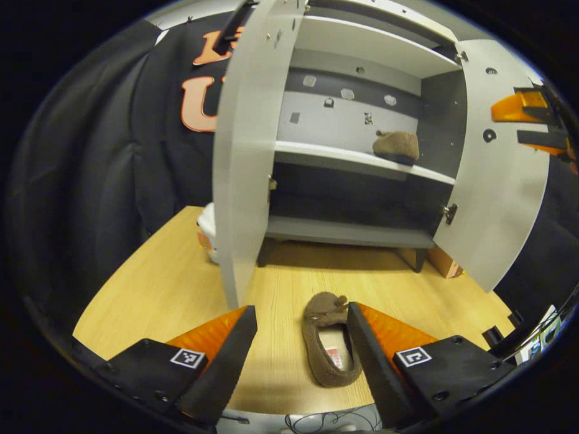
From the camera's viewpoint, the farther of the white round pot at [207, 230] and the surface at [379, 268] is the surface at [379, 268].
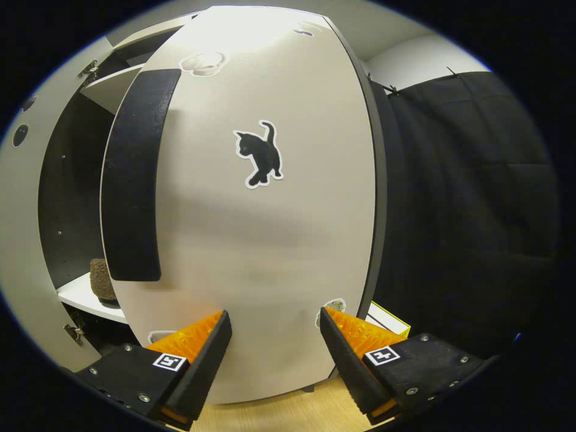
From the camera's viewpoint, the farther of the surface at [392, 153] and the surface at [252, 287] is the surface at [392, 153].
